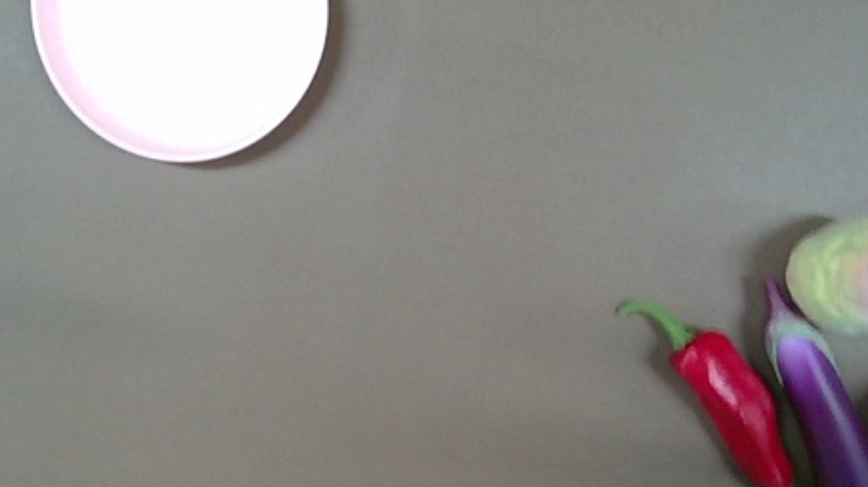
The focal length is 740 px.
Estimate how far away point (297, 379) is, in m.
0.544
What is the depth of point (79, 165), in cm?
52.7
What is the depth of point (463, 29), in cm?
50.2
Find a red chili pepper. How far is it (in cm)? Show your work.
Position in the image: (735, 394)
Edges: (661, 308), (793, 477)
Apparent size = sqrt((793 - 661)**2 + (477 - 308)**2) = 214 px
Actual size ~ 15.0 cm
Depth = focal length * actual size / apparent size = 740 * 15.0 / 214 = 51.9 cm
